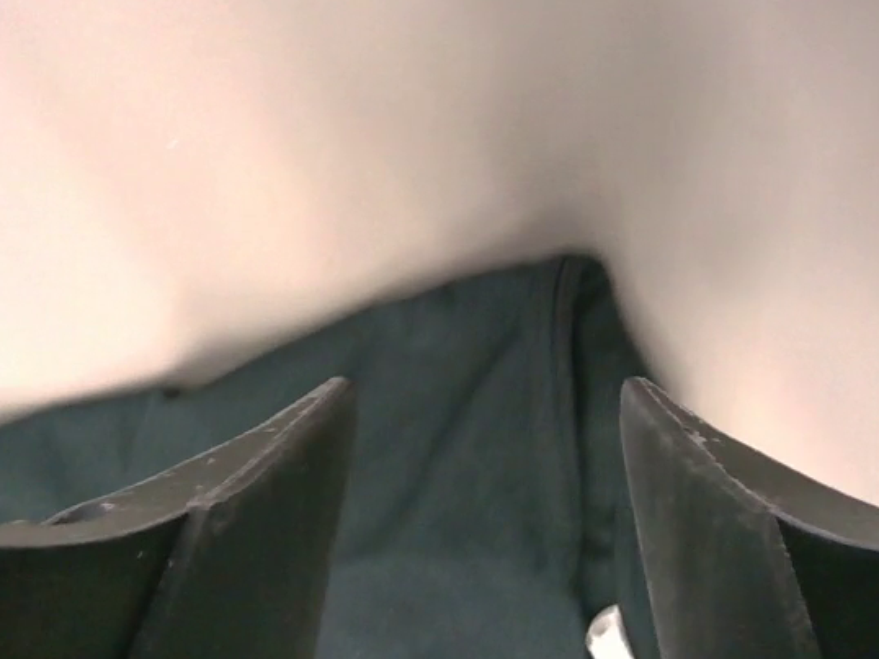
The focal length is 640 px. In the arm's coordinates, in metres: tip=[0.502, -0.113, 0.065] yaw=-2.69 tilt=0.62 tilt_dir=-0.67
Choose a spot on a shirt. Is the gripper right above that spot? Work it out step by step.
Shirt: pixel (471, 447)
Spot straight below the gripper: (529, 339)
Offset right in the picture ≈ -0.018 m
Offset up in the picture ≈ -0.038 m
Picture right, in the arm's axes = (cos(yaw), sin(yaw)) = (cos(-2.69), sin(-2.69)) = (-0.900, -0.436)
Picture up, in the arm's axes = (-sin(yaw), cos(yaw)) = (0.436, -0.900)
Move = offset right × picture right + offset up × picture up = -0.018 × (-0.900, -0.436) + (-0.038) × (0.436, -0.900) = (0.000, 0.042) m
New position = tip + move = (0.502, -0.113) + (0.000, 0.042) = (0.502, -0.071) m
Length of the move = √(0.000² + 0.042²) = 0.042 m
Lined up (within 0.02 m)? 0.042 ≥ 0.02, so no
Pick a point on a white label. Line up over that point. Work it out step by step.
White label: pixel (610, 643)
Spot straight below the gripper: (529, 339)
Offset right in the picture ≈ 0.029 m
Offset up in the picture ≈ -0.100 m
Picture right, in the arm's axes = (cos(yaw), sin(yaw)) = (cos(-2.69), sin(-2.69)) = (-0.900, -0.436)
Picture up, in the arm's axes = (-sin(yaw), cos(yaw)) = (0.436, -0.900)
Move = offset right × picture right + offset up × picture up = 0.029 × (-0.900, -0.436) + (-0.100) × (0.436, -0.900) = (-0.070, 0.077) m
New position = tip + move = (0.502, -0.113) + (-0.070, 0.077) = (0.432, -0.036) m
Length of the move = √((-0.070)² + 0.077²) = 0.104 m
Already lined up (within 0.02 m)? 0.104 ≥ 0.02, so no
